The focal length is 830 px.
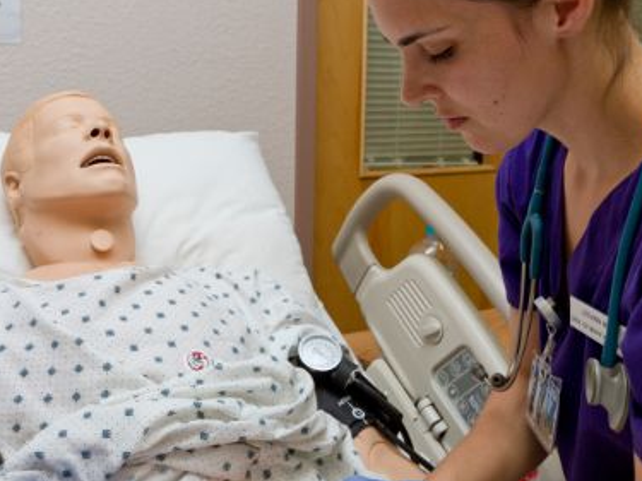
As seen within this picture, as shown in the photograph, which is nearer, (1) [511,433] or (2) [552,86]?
(2) [552,86]

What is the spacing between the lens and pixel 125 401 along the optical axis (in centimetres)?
113

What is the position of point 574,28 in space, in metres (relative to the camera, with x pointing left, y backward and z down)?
(-0.28, -0.91, -0.23)

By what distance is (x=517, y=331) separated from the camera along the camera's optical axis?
121cm

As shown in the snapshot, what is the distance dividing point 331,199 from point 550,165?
134 centimetres

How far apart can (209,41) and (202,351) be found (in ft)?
3.49

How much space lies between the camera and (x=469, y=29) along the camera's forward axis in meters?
0.91

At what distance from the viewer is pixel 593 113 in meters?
0.98

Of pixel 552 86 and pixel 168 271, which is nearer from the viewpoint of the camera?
pixel 552 86

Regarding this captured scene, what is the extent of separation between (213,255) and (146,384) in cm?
59

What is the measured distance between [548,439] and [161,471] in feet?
1.69

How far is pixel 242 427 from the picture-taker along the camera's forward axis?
113cm

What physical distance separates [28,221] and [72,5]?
63 cm

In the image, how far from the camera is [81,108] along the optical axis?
5.23ft

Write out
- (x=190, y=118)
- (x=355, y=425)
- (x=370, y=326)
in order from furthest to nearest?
(x=190, y=118), (x=370, y=326), (x=355, y=425)

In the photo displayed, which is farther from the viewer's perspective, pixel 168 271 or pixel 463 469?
pixel 168 271

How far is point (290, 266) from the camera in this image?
71.7 inches

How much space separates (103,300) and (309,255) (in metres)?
1.12

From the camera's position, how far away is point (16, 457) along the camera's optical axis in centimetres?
109

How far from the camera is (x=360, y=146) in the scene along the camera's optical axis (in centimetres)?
249

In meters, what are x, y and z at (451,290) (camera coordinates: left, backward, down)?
(-0.23, -1.52, 0.09)

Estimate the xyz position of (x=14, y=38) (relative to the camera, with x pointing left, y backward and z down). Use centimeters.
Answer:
(70, -185, -46)

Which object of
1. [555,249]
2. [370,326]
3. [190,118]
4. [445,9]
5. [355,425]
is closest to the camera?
[445,9]
